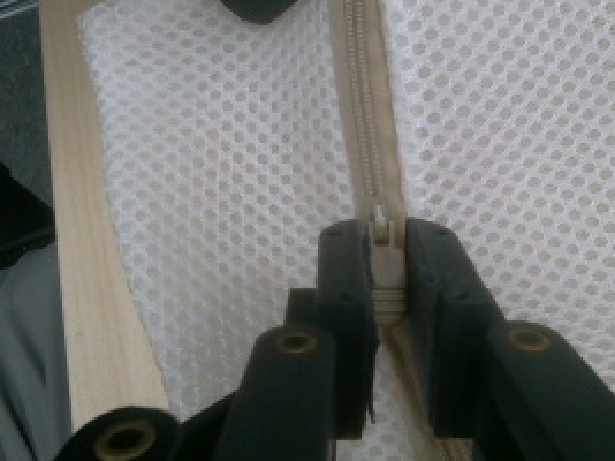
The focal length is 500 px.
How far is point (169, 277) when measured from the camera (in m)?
0.117

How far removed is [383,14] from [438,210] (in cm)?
4.5

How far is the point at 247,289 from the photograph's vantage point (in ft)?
0.363

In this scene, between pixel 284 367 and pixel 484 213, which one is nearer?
pixel 284 367

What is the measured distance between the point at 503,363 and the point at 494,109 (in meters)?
0.066

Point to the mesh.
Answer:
[597, 125]

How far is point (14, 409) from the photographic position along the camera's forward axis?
0.660 ft

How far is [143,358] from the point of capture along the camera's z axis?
0.140 meters

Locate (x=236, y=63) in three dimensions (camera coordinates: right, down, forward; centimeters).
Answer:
(-2.0, -4.7, 14.2)

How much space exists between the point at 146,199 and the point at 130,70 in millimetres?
49

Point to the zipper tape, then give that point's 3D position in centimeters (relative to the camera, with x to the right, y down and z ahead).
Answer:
[365,91], at (1.2, -3.0, 10.7)

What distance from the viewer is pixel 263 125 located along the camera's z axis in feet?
0.398

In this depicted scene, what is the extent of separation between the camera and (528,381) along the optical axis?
0.057m

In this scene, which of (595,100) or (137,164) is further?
(137,164)

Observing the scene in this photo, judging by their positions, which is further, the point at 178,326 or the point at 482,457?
the point at 178,326

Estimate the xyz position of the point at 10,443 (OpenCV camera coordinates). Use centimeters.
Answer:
(-11.3, 8.1, 19.8)

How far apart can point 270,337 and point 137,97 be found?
0.105 m

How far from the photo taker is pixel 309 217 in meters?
0.110

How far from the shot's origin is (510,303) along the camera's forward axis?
0.320 feet
